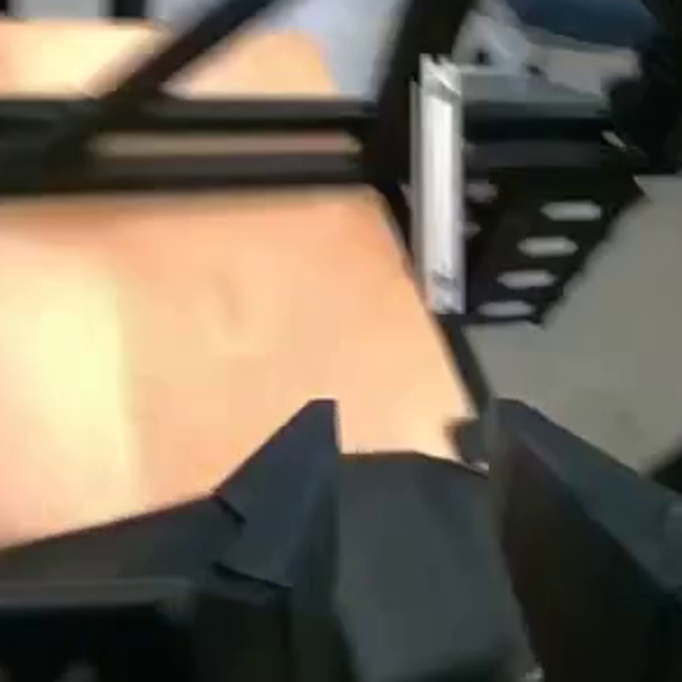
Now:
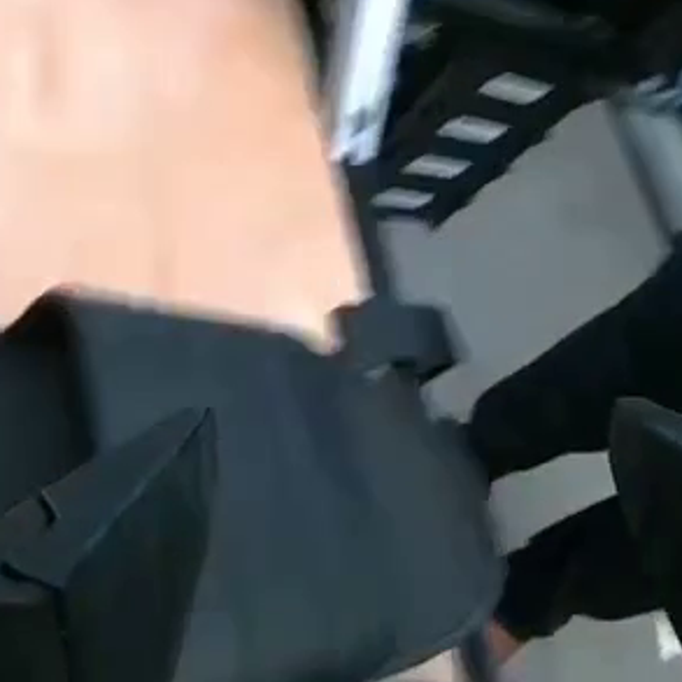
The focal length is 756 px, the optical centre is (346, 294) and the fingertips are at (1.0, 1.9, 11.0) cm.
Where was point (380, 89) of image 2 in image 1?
[452, 253]
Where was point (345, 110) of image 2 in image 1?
[430, 273]
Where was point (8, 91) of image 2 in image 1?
[209, 325]
